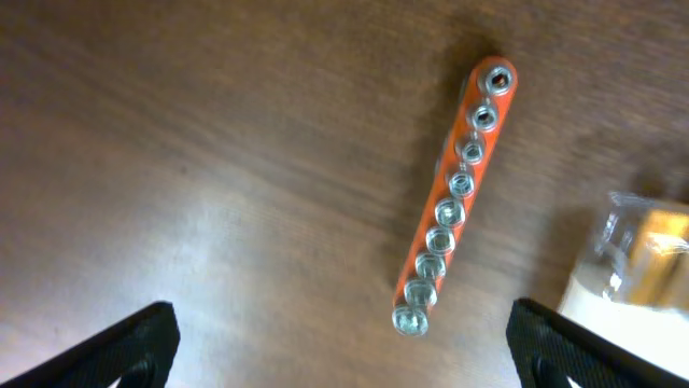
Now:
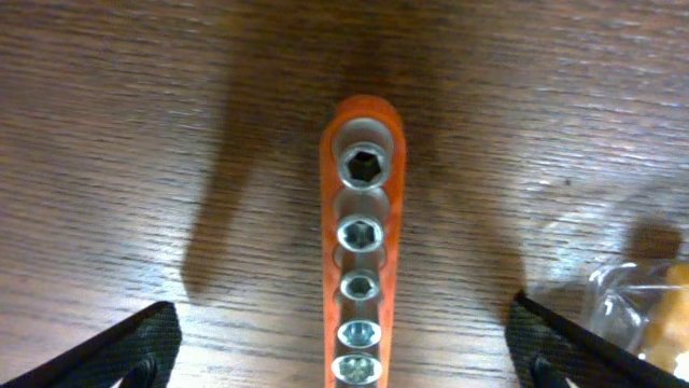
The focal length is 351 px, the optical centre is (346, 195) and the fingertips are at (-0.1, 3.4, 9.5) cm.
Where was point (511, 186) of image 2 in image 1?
[564, 131]
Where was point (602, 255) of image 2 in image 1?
[611, 189]
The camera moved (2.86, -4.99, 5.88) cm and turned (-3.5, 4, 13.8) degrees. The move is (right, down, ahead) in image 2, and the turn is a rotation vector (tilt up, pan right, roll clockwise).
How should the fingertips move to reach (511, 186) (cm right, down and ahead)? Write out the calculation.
Same point in image 1: (564, 131)
Lens distortion: small
With the camera's turn undone = (564, 131) rotated by (3.5, -4, -13.8) degrees = (512, 65)
Shift in y = 65 − 186 = -121 px
Pixels from centre = 65 − 195 = -130 px
Depth = (focal length × move down − pixels from centre × move ahead) ÷ shift = (351 × (-4.99) − (-130) × 5.88) ÷ (-121) = (-1751.49 − (-764.4)) ÷ (-121) = -987.09 ÷ (-121) = 8.2 cm
Right of the camera = (x − centre x) × depth ÷ focal length = (511 − 346) × 8.2 ÷ 351 = 3.9 cm
Down from the camera = (y − centre y) × depth ÷ focal length = (186 − 195) × 8.2 ÷ 351 = -0.2 cm
Offset = (right, down, depth) − fingertips = (3.9, -0.2, 8.2) − (-0.1, 3.4, 9.5) = (4.0, -3.6, -1.3) cm
If I closed now, would that point be between the fingertips? no
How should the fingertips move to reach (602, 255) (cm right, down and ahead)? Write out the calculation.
Same point in image 1: (611, 189)
Lens distortion: small
With the camera's turn undone = (611, 189) rotated by (3.5, -4, -13.8) degrees = (565, 111)
Shift in y = 111 − 255 = -144 px
Pixels from centre = 111 − 195 = -84 px
Depth = (focal length × move down − pixels from centre × move ahead) ÷ shift = (351 × (-4.99) − (-84) × 5.88) ÷ (-144) = (-1751.49 − (-493.92)) ÷ (-144) = -1257.57 ÷ (-144) = 8.7 cm
Right of the camera = (x − centre x) × depth ÷ focal length = (602 − 346) × 8.7 ÷ 351 = 6.3 cm
Down from the camera = (y − centre y) × depth ÷ focal length = (255 − 195) × 8.7 ÷ 351 = 1.5 cm
Offset = (right, down, depth) − fingertips = (6.3, 1.5, 8.7) − (-0.1, 3.4, 9.5) = (6.4, -1.9, -0.8) cm
If I closed now, would that point be between the fingertips? no
